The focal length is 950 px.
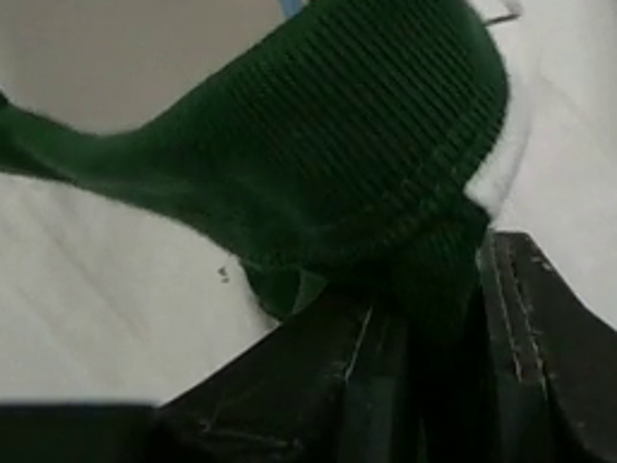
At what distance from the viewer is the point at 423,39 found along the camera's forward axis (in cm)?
9.9

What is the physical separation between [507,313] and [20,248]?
0.301m

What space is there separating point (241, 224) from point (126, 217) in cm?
27.3

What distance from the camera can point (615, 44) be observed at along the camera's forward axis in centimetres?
41.7

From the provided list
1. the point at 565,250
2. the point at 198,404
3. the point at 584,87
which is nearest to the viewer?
the point at 198,404

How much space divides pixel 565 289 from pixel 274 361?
0.123 feet

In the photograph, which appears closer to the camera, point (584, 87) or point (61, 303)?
point (61, 303)

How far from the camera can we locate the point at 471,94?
10.2 centimetres

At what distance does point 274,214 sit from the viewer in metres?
0.106

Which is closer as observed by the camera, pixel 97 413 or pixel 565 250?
pixel 97 413

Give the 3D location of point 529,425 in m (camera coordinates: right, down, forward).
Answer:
(0.017, 0.015, 0.075)

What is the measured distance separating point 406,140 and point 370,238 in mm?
12

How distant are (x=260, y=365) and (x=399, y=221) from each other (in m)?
0.022

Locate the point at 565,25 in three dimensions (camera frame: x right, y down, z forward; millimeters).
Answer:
(117, -94, 415)

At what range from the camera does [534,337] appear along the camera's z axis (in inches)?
3.74

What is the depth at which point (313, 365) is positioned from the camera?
0.297 feet

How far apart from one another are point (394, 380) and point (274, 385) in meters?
0.015

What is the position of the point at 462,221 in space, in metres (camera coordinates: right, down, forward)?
(0.017, -0.001, 0.103)

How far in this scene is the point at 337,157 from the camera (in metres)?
0.100

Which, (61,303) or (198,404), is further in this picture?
(61,303)

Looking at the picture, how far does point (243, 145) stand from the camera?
0.102 metres

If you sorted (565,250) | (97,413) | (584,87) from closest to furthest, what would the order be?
1. (97,413)
2. (565,250)
3. (584,87)

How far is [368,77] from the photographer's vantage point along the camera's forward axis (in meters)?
0.097
